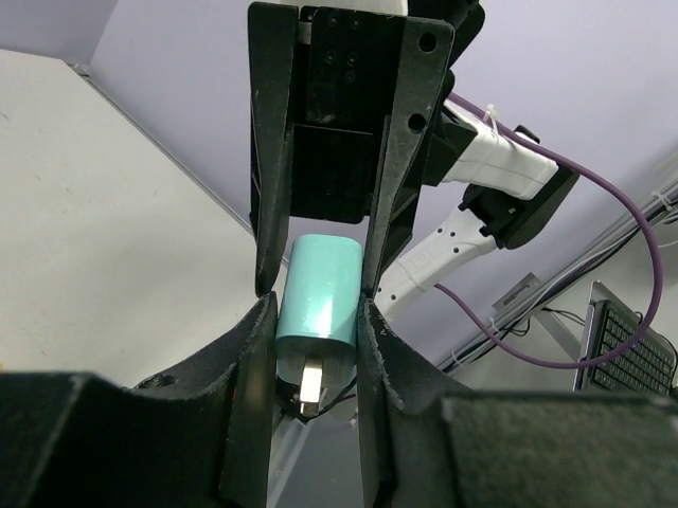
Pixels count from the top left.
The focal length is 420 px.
Prompt: i need the depth for the spot at <108, 280>
Response: 51.2 centimetres

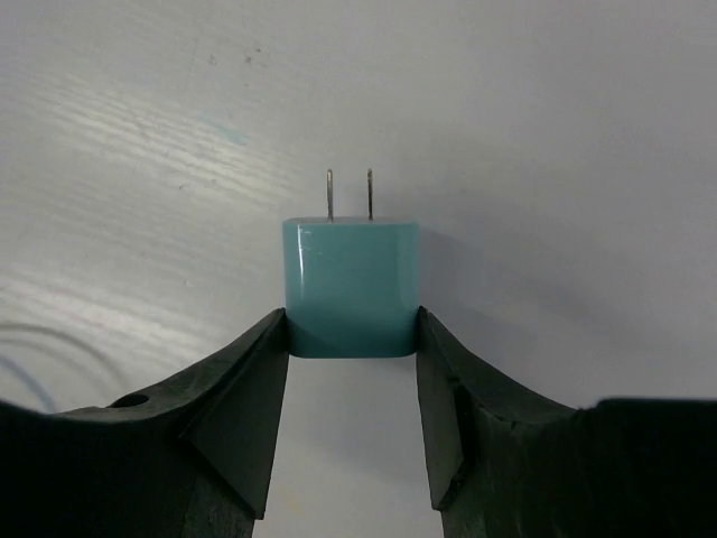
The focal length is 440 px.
Prompt: i need the depth for the spot at <132, 77>
Response: 17.7 centimetres

